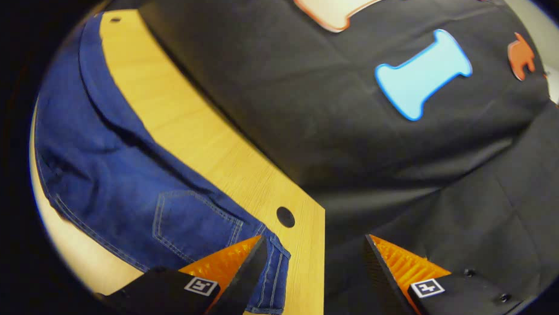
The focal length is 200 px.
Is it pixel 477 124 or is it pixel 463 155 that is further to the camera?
pixel 463 155

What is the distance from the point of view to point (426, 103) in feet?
1.161

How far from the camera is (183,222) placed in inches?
9.85

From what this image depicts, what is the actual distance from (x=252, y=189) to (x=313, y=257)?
0.760 ft

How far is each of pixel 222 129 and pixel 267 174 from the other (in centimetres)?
17.7

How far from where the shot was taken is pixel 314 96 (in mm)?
400

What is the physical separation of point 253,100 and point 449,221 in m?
0.733

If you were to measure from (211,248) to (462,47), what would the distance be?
734 millimetres

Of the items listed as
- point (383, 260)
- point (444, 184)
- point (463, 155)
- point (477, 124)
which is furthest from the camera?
point (444, 184)

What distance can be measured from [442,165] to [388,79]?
0.377m

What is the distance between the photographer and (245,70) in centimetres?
39.4

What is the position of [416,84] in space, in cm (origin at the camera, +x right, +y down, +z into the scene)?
(31.0, -19.8, 33.4)

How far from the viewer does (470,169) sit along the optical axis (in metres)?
0.431

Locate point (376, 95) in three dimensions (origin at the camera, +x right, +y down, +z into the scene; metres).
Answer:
(0.211, -0.162, 0.370)

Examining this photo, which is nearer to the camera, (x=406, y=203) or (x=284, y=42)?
(x=284, y=42)

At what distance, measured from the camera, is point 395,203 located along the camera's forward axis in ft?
1.836

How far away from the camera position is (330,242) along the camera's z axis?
2.244 ft

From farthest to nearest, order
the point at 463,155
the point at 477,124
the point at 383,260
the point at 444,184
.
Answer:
the point at 444,184 → the point at 463,155 → the point at 477,124 → the point at 383,260

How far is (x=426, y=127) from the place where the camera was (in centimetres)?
38.6

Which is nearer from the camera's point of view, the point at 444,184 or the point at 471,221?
the point at 471,221

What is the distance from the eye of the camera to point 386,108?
383mm

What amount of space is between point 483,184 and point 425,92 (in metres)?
0.468

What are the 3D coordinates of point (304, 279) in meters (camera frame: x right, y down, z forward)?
(0.037, 0.286, 0.322)
